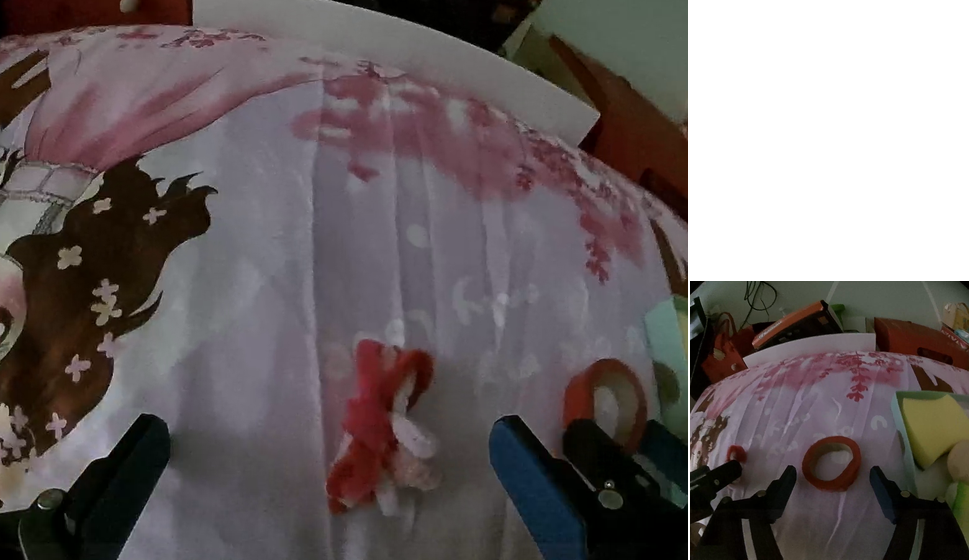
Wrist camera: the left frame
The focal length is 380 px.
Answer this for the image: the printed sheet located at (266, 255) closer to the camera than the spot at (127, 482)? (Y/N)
N
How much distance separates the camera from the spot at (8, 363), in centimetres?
10.4 centimetres
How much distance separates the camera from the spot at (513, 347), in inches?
6.4 inches
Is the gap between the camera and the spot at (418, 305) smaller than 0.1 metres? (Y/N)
N
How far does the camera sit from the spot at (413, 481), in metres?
0.103 metres
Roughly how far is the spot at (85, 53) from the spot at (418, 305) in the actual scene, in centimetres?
31.9 centimetres
